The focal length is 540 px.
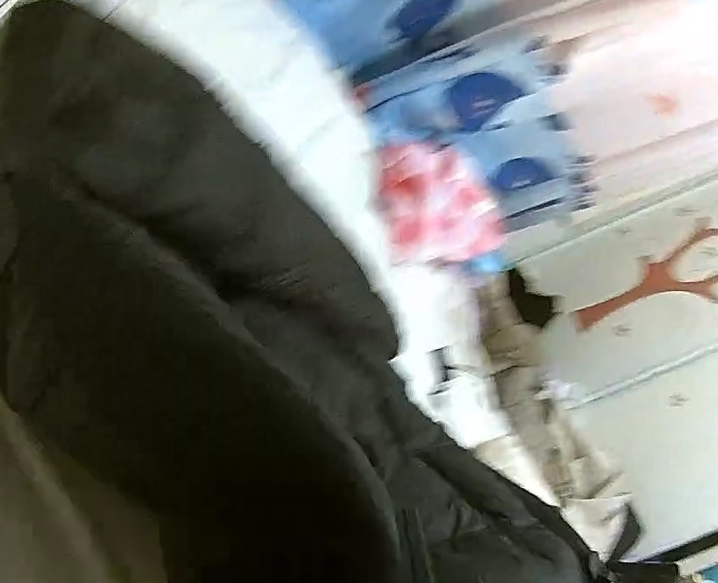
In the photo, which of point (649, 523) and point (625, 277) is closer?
point (649, 523)

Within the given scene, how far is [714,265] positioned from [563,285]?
670 millimetres

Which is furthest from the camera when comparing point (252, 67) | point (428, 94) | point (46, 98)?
point (428, 94)

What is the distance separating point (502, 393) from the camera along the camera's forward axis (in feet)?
4.669

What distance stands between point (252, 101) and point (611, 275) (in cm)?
176.4

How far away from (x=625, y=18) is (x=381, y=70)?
725mm

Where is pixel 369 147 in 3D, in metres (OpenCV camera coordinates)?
(0.024, -0.357, 1.308)

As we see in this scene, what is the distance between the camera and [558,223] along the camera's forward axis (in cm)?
215.3

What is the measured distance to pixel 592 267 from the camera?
2.163 metres

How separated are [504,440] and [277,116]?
2.922 feet

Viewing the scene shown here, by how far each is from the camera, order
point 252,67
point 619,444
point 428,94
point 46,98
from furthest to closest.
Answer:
point 619,444
point 428,94
point 252,67
point 46,98

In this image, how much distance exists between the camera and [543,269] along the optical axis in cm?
228.4

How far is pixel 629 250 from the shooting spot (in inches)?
83.01

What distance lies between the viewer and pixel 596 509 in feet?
4.488

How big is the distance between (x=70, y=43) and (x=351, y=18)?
1.142 metres

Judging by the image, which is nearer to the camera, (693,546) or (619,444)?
(693,546)

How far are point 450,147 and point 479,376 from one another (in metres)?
0.671

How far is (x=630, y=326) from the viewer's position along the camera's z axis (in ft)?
6.450

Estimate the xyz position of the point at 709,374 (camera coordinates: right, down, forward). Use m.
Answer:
(1.308, 0.249, 1.711)

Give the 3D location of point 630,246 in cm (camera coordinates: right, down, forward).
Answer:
(114.3, -23.1, 211.2)

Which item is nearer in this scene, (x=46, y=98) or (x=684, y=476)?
(x=46, y=98)

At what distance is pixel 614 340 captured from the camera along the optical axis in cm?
197.6

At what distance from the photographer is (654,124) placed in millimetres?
1665
